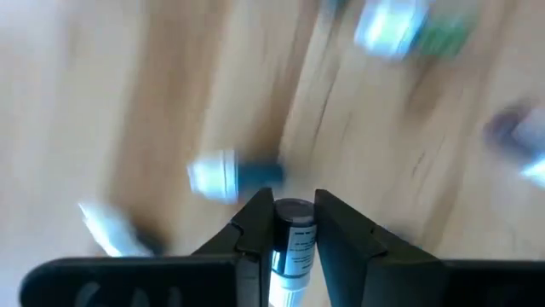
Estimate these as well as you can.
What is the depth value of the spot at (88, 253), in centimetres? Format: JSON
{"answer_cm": 15.3}
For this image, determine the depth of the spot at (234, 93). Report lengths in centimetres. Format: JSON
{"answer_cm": 14.3}
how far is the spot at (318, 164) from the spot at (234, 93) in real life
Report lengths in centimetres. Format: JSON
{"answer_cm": 5.7}
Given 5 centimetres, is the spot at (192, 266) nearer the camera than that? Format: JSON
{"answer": true}
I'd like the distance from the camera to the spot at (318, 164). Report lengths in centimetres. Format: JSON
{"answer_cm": 14.4}
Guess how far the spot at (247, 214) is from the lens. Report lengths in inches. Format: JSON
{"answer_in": 3.2}
